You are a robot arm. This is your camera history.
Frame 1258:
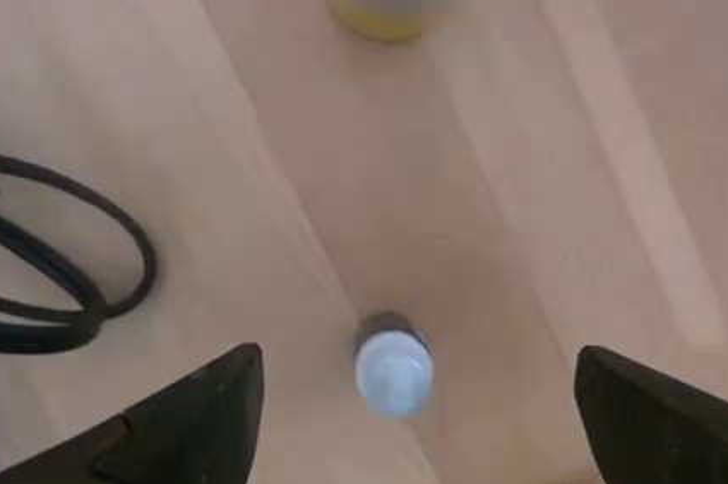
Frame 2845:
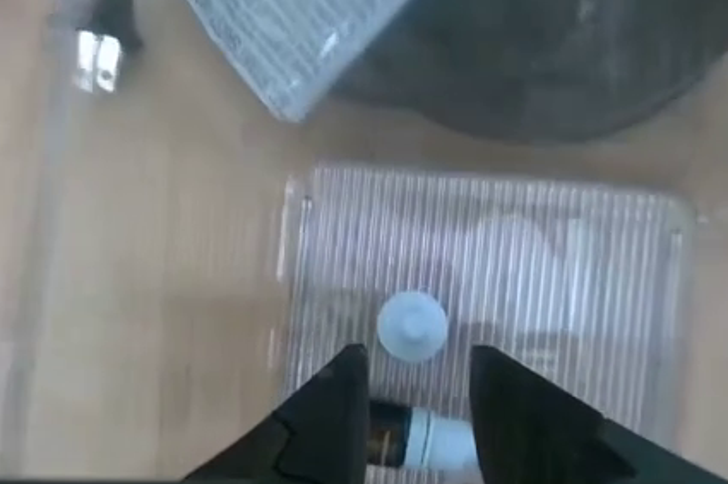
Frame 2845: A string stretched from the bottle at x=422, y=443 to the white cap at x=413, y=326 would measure 3.3 centimetres.
